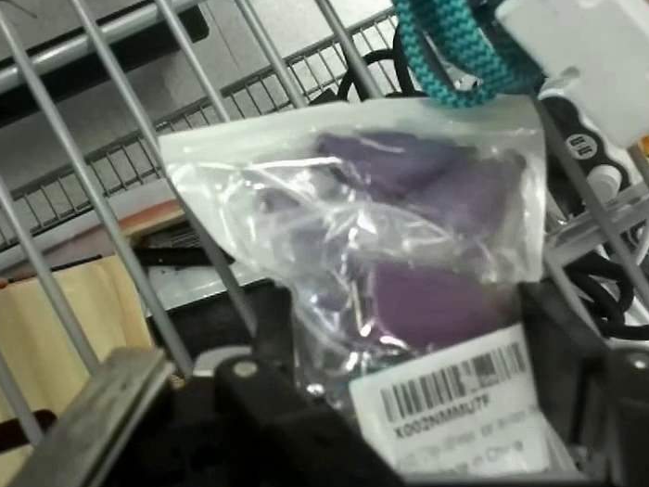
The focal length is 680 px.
depth at point (x=407, y=403) (centimetres)	16.3
point (x=311, y=296) camera depth (centimetres)	17.1
3D distance between point (x=311, y=296) and point (x=206, y=268) (centimetres)	39.6
lens-to-point (x=161, y=281) distance (centimetres)	55.3
point (x=407, y=403) distance from point (x=628, y=378) (centimetres)	5.5
camera range to point (x=70, y=223) (centimetres)	58.7
distance from camera to point (x=520, y=248) (centimetres)	19.4
